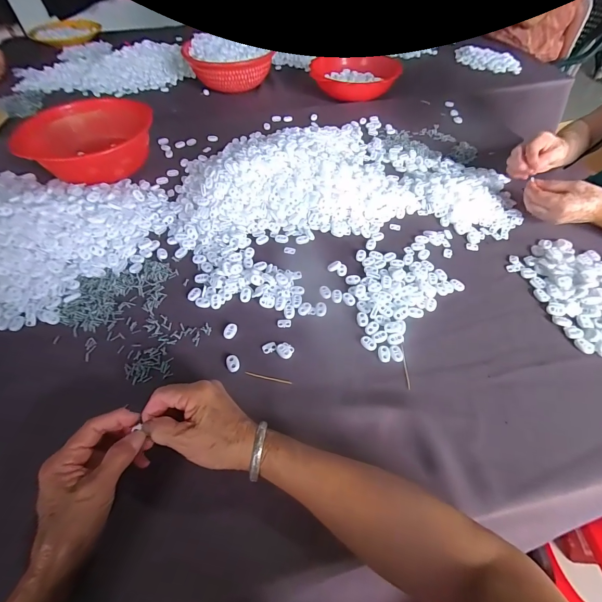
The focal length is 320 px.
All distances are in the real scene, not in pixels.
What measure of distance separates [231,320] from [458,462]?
321mm

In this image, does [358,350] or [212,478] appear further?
[358,350]

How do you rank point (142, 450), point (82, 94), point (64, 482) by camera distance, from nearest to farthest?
1. point (64, 482)
2. point (142, 450)
3. point (82, 94)

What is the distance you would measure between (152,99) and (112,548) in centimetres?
106.2

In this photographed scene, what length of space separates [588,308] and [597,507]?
25.9 centimetres

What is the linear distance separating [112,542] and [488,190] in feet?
2.466

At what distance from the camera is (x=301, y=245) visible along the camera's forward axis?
1.773ft

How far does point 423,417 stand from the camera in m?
0.371

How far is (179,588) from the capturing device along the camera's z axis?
0.310 m

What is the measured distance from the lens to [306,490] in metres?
0.281

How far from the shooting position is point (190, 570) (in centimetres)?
31.7

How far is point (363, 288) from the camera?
47.4 centimetres

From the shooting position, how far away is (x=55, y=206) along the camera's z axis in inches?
19.42

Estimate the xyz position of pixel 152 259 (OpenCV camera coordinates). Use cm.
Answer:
(-23.8, -6.6, 51.5)

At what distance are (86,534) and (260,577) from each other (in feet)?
0.556

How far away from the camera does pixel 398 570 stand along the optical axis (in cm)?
25.3

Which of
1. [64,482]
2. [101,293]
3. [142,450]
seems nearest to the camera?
[64,482]

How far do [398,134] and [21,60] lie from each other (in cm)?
130.4

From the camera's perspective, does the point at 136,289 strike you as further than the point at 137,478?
Yes

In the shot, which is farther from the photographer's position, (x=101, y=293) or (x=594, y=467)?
(x=101, y=293)

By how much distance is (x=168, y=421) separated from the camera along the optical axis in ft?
1.002

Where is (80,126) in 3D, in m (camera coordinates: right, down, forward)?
(-0.458, -0.364, 0.666)

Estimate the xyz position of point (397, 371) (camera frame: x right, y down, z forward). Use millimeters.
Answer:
(122, 89, 407)
